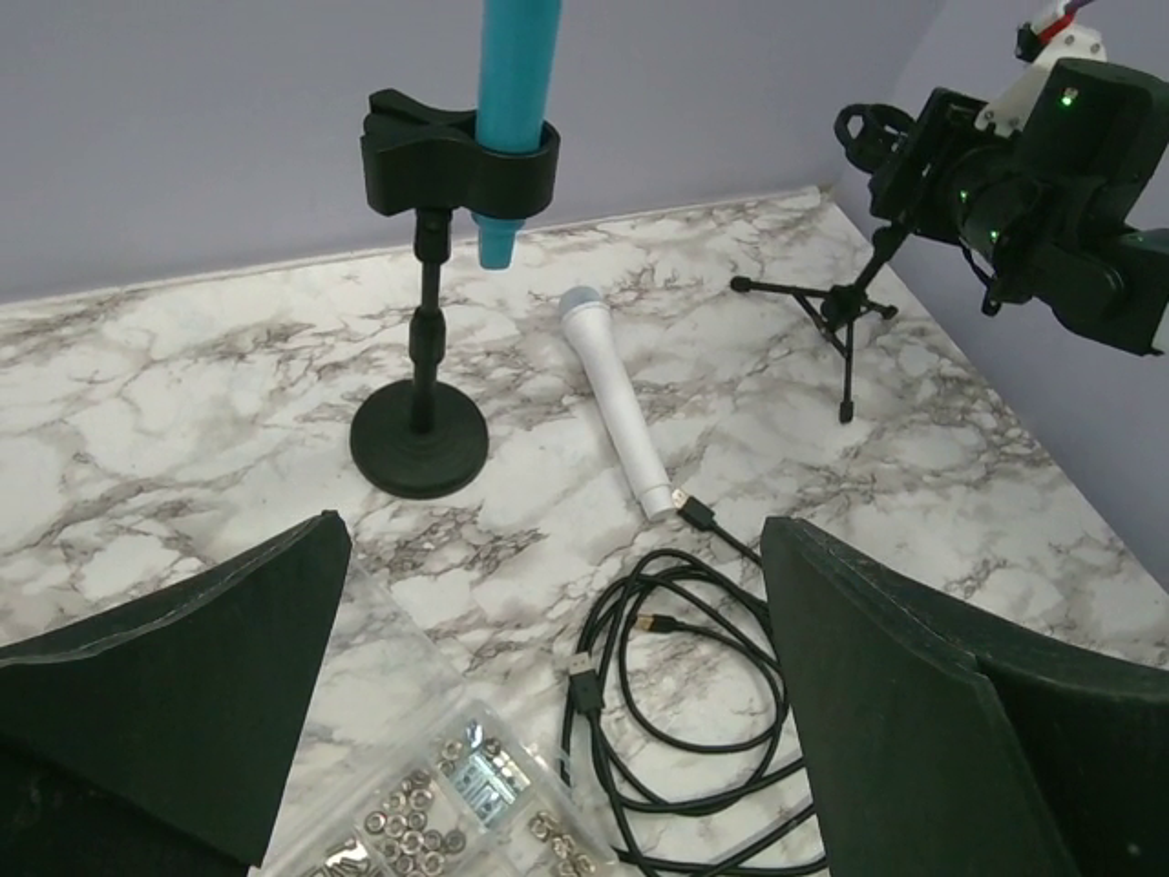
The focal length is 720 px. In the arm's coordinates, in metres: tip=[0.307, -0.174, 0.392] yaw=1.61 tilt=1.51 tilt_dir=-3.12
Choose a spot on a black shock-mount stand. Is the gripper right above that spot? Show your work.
Black shock-mount stand: pixel (415, 433)
Spot straight below the gripper: (438, 819)
Offset right in the picture ≈ -0.050 m
Offset up in the picture ≈ 0.272 m
Picture right, in the arm's axes = (cos(yaw), sin(yaw)) = (cos(1.61), sin(1.61)) = (-0.039, 0.999)
Picture up, in the arm's axes = (-sin(yaw), cos(yaw)) = (-0.999, -0.039)
Move = offset right × picture right + offset up × picture up = -0.050 × (-0.039, 0.999) + 0.272 × (-0.999, -0.039) = (-0.270, -0.061) m
New position = tip + move = (0.307, -0.174) + (-0.270, -0.061) = (0.037, -0.235) m
Length of the move = √((-0.270)² + (-0.061)²) = 0.277 m
Lined up (within 0.02 m)? 0.277 ≥ 0.02, so no
